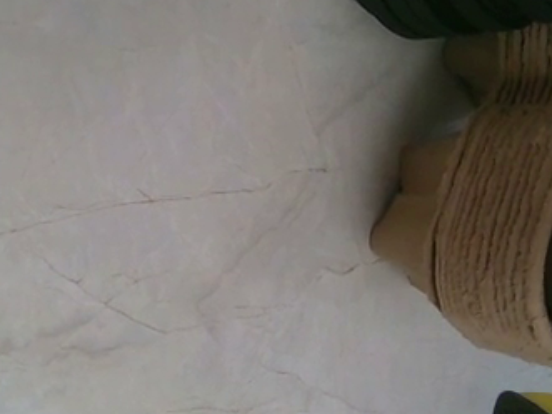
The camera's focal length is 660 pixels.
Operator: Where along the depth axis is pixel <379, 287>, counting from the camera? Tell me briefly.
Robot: The estimated depth of pixel <379, 287> from the camera is 344 mm.
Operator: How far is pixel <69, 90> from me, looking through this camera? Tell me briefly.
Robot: From the viewpoint of this photo, pixel <69, 90> is 201 mm away.
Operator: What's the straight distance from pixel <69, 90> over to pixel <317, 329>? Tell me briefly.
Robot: From pixel <69, 90> to pixel <317, 329> it is 167 mm.
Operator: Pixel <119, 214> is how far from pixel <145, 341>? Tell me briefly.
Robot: Pixel <145, 341> and pixel <119, 214> are 50 mm apart.
